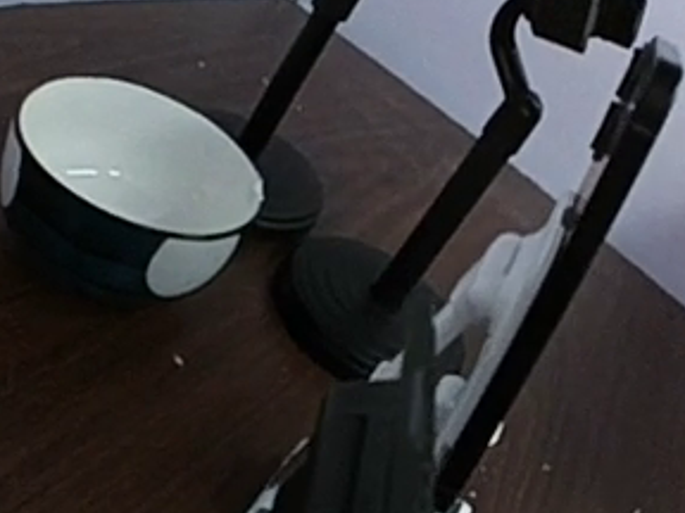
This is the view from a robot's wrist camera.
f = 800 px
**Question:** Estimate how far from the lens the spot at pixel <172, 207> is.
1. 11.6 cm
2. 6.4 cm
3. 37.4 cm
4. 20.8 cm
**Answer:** 3.

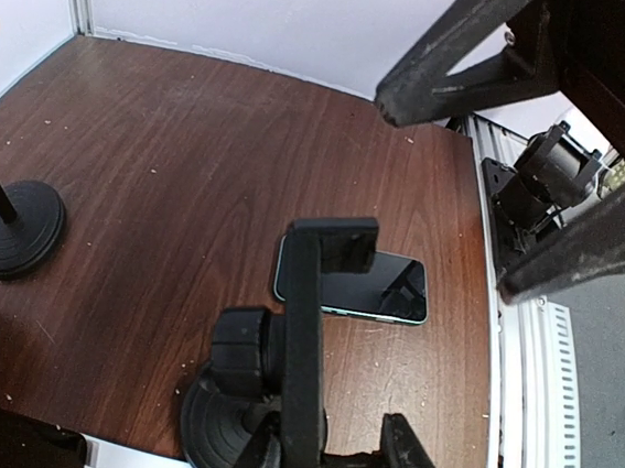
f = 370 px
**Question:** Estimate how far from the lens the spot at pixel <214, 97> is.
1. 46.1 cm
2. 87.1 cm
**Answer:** 1.

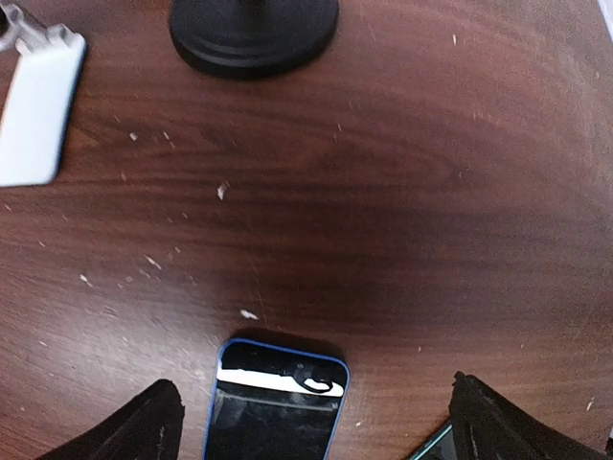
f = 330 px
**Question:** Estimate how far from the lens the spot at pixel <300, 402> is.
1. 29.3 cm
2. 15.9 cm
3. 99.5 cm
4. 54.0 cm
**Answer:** 2.

